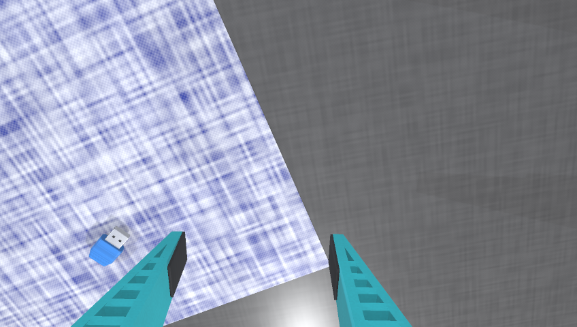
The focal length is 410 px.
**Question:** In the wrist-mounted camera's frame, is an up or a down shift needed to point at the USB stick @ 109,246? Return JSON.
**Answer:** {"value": "down"}

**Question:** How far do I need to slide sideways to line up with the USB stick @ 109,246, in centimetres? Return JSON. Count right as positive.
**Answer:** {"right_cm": -11.4}

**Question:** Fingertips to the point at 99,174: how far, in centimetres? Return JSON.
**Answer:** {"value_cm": 15.5}

